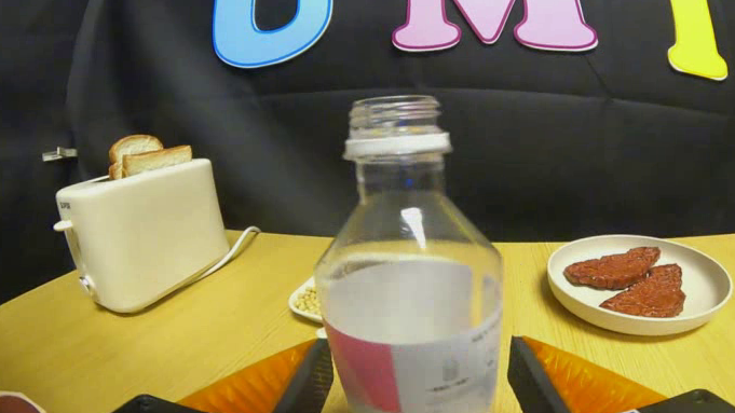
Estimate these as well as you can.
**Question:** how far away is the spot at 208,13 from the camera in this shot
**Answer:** 595 millimetres, roughly.

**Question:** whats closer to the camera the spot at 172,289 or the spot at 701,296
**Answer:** The spot at 701,296 is nearer.

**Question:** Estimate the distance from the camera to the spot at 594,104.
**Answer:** 450 millimetres from the camera.

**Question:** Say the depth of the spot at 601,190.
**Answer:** Roughly 483 millimetres.

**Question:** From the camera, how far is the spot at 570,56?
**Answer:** About 439 millimetres from the camera.

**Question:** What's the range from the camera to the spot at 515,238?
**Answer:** 546 millimetres, roughly.

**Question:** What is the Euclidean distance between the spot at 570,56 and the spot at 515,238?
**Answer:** About 358 millimetres, straight-line.

